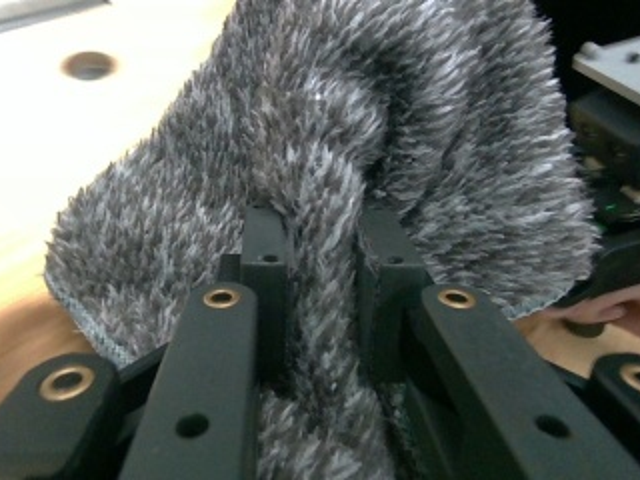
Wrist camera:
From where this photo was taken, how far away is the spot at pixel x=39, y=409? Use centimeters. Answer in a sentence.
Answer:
The z-distance from the camera to the spot at pixel x=39, y=409 is 5.4 centimeters.
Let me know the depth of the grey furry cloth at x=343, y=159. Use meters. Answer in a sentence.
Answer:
The grey furry cloth at x=343, y=159 lies at roughly 0.101 meters from the camera.
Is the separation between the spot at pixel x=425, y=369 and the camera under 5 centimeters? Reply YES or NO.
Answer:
NO
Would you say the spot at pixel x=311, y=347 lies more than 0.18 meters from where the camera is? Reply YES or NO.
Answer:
NO
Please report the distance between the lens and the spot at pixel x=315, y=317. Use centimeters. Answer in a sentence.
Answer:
The camera sees the spot at pixel x=315, y=317 at a depth of 9.6 centimeters.
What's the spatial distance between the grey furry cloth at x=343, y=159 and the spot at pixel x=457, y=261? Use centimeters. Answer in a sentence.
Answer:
A string stretched from the grey furry cloth at x=343, y=159 to the spot at pixel x=457, y=261 would measure 4.5 centimeters.
